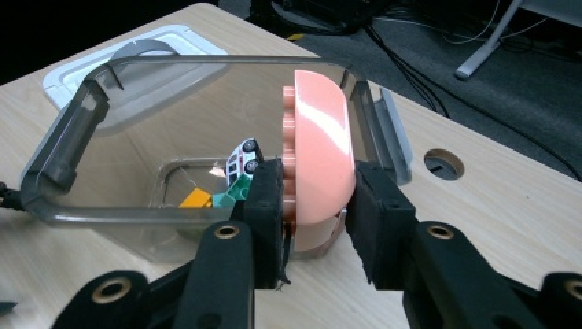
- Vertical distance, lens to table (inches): 11.4
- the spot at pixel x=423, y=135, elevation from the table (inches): 0.0
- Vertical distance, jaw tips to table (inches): 7.7
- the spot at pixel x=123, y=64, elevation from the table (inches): 5.1
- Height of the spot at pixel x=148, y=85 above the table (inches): 4.2
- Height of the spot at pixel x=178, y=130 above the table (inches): 1.8
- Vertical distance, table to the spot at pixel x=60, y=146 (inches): 4.9
